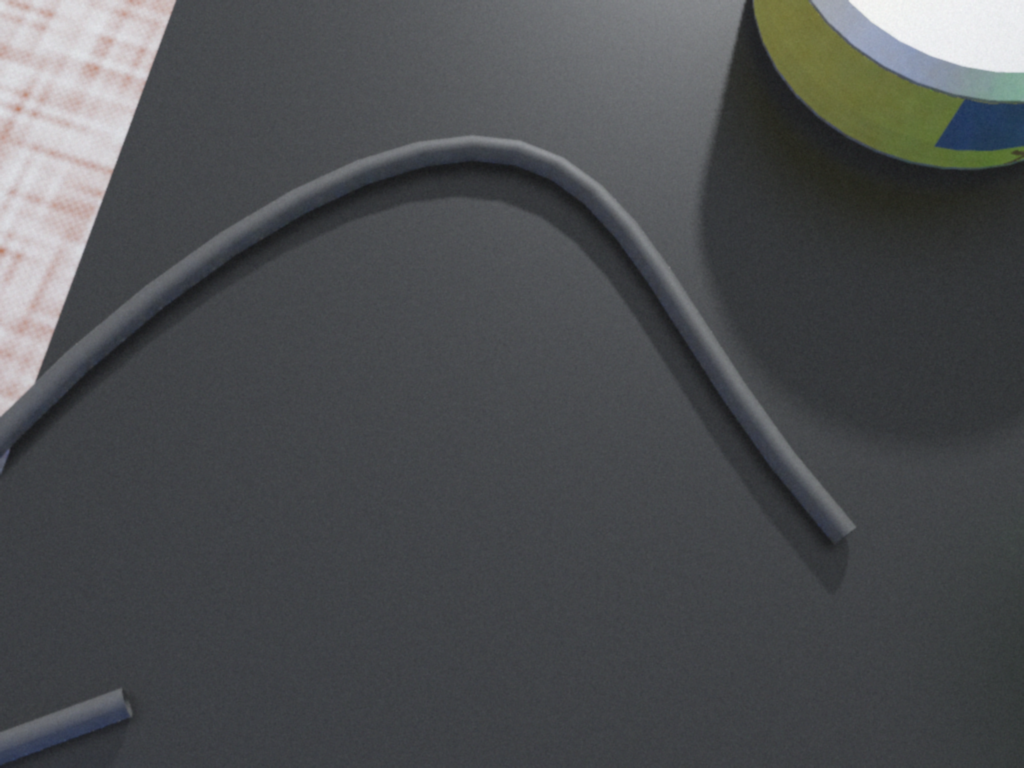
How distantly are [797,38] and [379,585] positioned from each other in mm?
144

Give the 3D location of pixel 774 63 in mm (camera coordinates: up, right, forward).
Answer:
(71, 58, 306)

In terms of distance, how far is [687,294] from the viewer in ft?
0.949

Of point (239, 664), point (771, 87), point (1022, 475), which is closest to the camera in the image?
point (239, 664)

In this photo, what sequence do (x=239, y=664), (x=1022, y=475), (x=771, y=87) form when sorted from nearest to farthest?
(x=239, y=664) → (x=1022, y=475) → (x=771, y=87)

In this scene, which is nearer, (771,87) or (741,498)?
(741,498)

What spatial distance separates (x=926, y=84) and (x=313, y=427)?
14.0 centimetres

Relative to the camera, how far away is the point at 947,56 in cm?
27.2

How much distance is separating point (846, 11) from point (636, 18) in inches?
2.15

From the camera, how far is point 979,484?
277 millimetres

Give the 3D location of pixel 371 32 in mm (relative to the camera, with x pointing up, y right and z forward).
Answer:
(79, -32, 309)

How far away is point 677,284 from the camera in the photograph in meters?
0.284

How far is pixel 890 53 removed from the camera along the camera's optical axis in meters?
0.274

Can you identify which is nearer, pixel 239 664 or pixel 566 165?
pixel 239 664

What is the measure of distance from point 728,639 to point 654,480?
0.112 feet

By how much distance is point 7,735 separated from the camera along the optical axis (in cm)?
24.5

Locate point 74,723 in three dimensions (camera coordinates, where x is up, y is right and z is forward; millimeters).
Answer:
(-61, -78, 246)

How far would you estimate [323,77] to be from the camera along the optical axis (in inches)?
11.96

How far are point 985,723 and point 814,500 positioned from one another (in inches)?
2.05

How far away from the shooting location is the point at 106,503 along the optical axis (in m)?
0.266

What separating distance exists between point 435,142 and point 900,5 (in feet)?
0.324

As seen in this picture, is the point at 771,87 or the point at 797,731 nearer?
the point at 797,731

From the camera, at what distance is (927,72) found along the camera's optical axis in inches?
10.77
